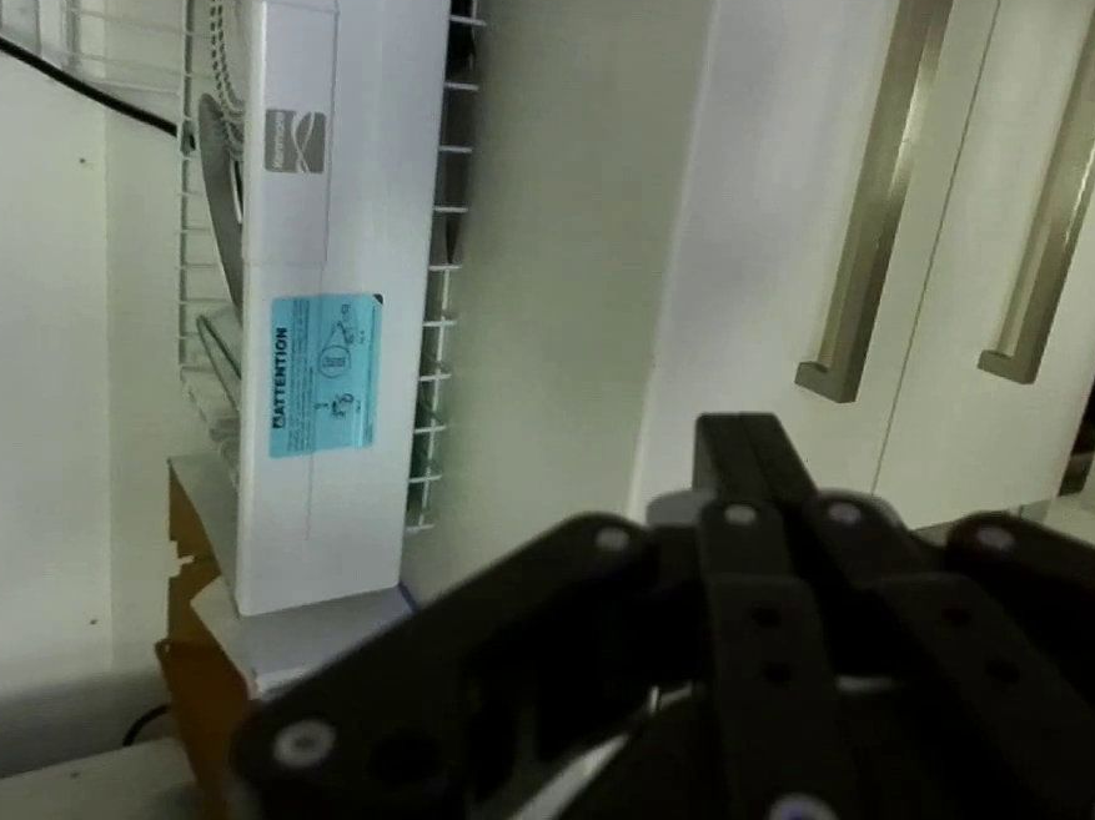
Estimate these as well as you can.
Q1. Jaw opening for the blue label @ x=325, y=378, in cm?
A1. approximately 6.1 cm

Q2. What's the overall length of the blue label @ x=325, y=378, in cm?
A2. approximately 9.5 cm

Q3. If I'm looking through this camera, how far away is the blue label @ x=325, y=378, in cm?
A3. approximately 52.4 cm

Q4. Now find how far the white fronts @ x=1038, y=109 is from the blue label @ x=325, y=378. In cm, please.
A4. approximately 43.0 cm

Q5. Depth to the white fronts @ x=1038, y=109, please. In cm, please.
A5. approximately 51.4 cm

